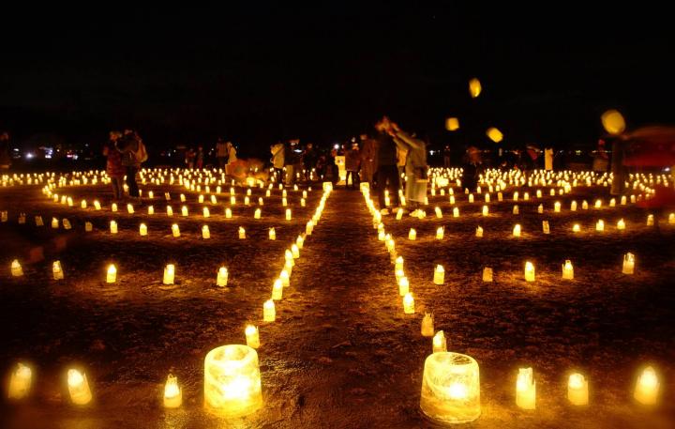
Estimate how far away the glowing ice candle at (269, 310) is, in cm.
585.9
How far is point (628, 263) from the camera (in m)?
7.562
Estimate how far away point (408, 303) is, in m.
6.049
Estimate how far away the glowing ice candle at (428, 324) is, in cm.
537.5
